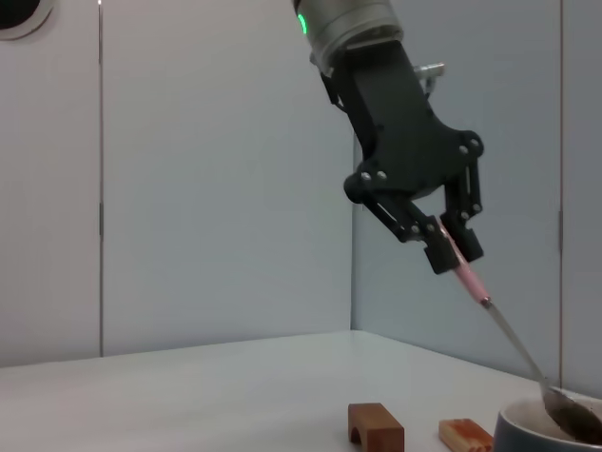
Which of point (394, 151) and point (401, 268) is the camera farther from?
Point (401, 268)
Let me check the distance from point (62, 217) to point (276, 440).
44.6 cm
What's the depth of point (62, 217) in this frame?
76.5 cm
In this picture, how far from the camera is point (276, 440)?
48.7 cm
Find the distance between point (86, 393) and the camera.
61.2 cm
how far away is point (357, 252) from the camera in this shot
98.4 cm
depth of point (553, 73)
67.8 cm
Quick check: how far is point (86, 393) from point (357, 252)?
50.8 cm
